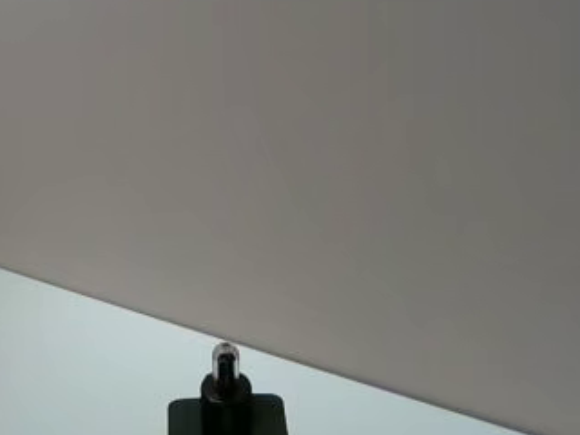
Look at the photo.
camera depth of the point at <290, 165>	43.5 centimeters
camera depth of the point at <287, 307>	52.9 centimeters
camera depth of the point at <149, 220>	56.9 centimeters
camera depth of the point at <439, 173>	36.9 centimeters
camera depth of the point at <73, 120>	54.3 centimeters
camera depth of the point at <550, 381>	41.0 centimeters
